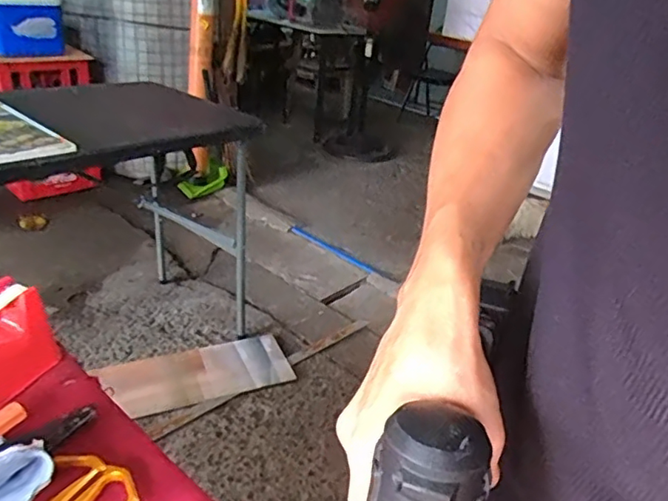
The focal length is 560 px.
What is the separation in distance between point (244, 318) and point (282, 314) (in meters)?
0.177

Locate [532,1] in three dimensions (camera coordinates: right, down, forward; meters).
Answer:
(0.112, -0.140, 0.311)

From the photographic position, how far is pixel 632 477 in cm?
22.3

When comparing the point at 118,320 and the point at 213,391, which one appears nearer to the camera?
the point at 213,391

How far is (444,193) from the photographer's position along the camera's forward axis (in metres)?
0.325

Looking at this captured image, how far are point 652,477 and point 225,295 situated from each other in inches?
82.34

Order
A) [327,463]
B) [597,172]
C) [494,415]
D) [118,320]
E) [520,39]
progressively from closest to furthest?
1. [597,172]
2. [494,415]
3. [520,39]
4. [327,463]
5. [118,320]

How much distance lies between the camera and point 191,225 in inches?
72.14

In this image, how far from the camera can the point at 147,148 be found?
55.94 inches

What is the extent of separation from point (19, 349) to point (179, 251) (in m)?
1.962

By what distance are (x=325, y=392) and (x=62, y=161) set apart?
0.984m

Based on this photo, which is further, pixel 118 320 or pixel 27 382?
pixel 118 320

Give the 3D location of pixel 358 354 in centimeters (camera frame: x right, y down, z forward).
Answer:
(9.1, 35.8, 194.0)

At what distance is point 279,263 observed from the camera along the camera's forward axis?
2.517 meters

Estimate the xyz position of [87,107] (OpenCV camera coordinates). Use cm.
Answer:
(-75.5, -44.2, 179.6)

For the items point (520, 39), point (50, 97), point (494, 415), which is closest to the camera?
point (494, 415)

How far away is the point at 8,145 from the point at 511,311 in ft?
3.963

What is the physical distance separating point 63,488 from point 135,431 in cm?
9.5

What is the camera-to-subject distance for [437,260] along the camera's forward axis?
293 mm

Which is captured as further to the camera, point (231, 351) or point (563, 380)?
point (231, 351)

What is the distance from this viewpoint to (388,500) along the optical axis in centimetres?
23.2

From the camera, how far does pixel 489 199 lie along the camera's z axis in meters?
0.327

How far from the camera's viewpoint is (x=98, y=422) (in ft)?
1.956
